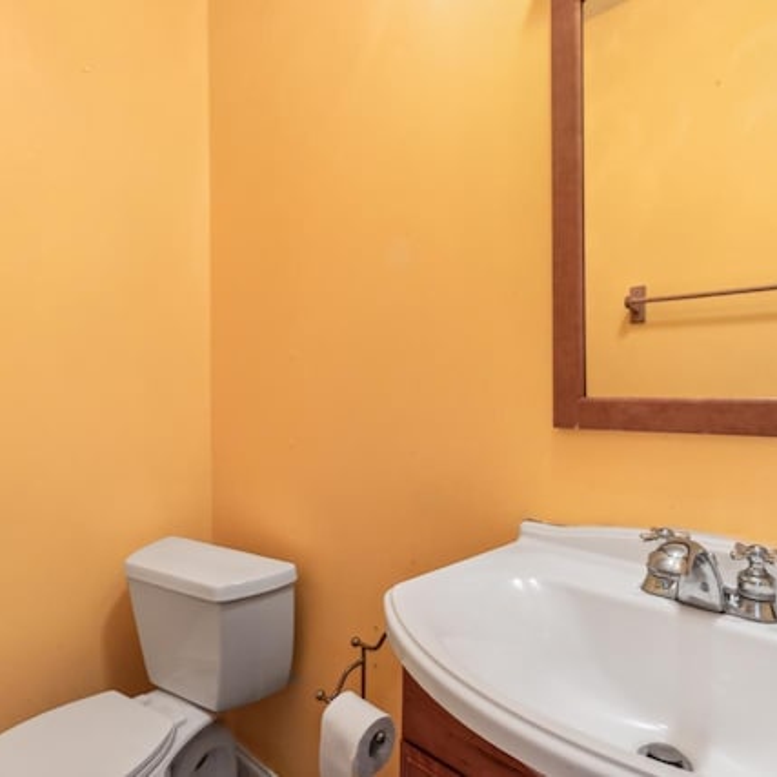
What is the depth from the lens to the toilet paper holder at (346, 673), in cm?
121.5
